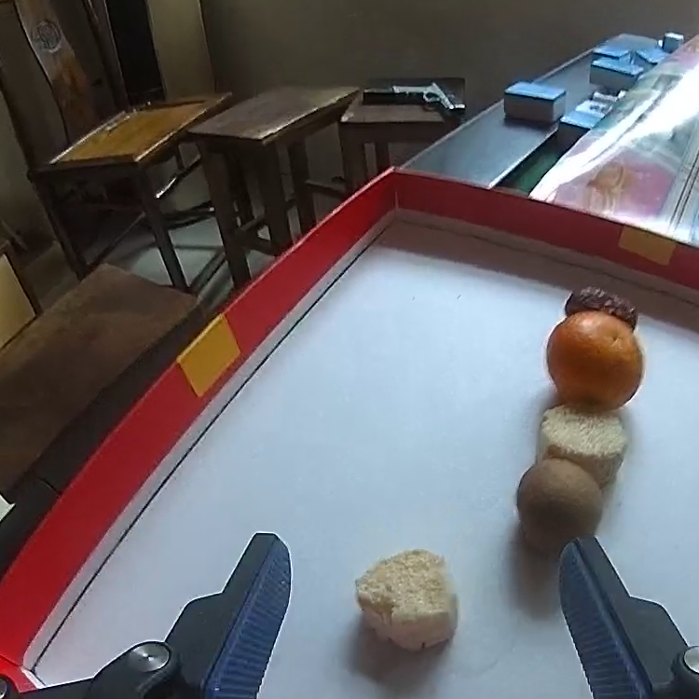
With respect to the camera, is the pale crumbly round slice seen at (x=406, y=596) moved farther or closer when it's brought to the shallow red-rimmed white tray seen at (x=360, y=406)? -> Farther.
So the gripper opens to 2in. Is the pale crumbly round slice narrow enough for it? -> Yes.
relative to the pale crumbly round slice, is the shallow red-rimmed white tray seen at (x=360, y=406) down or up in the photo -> Up.
